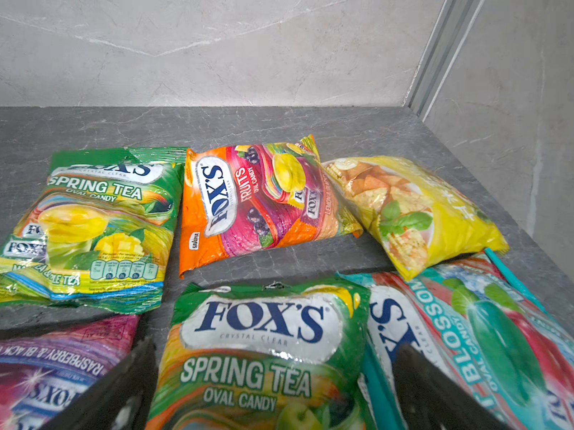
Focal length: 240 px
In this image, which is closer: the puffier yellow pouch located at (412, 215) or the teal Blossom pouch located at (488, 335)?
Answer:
teal Blossom pouch
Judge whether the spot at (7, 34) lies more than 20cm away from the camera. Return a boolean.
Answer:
True
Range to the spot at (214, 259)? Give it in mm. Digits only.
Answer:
188
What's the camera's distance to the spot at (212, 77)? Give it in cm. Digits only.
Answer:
38.6
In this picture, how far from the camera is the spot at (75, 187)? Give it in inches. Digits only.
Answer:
7.8
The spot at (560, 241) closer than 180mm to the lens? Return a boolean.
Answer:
False
